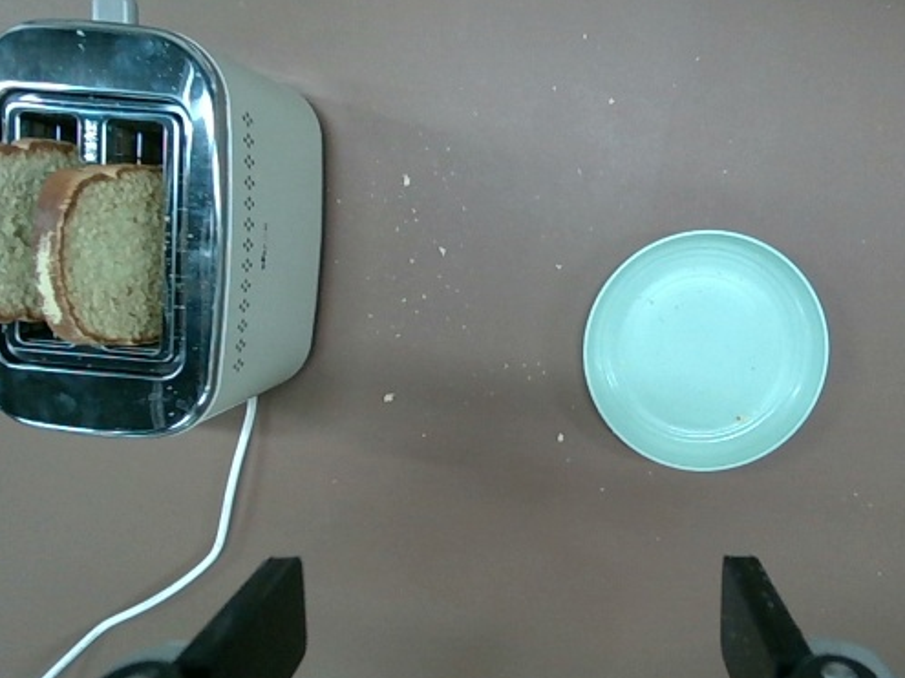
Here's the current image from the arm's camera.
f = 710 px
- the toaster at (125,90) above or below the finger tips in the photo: above
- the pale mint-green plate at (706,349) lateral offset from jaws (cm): 13 to the right
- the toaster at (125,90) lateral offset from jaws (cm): 24 to the left
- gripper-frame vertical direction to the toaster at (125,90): up
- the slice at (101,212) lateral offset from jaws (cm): 25 to the left
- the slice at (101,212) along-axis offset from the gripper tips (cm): 24
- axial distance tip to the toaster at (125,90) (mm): 259
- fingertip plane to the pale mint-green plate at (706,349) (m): 0.43
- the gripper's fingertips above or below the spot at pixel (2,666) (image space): above
